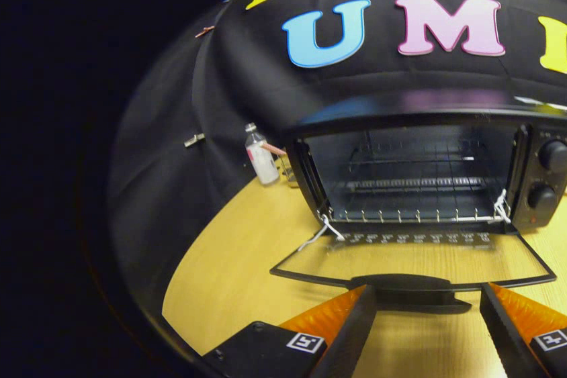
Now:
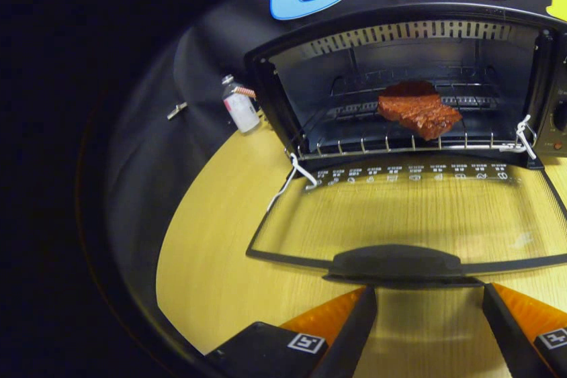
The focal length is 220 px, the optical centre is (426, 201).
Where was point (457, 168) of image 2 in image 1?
[451, 236]
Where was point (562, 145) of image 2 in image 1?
[536, 219]
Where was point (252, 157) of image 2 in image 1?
[274, 211]
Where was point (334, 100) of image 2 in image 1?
[353, 172]
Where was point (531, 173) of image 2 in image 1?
[511, 238]
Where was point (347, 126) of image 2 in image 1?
[364, 198]
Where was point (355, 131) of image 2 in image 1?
[371, 204]
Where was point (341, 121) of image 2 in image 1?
[359, 194]
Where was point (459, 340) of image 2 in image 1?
[450, 362]
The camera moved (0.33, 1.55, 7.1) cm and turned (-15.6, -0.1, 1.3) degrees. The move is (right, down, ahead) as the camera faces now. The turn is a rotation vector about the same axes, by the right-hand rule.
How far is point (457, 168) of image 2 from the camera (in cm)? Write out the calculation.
Same point in image 1: (451, 236)
Lens distortion: too large to triangulate
Depth ≈ 23.4 cm
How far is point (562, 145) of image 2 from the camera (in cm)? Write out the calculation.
Same point in image 1: (536, 219)
Lens distortion: too large to triangulate
Depth ≈ 20.2 cm
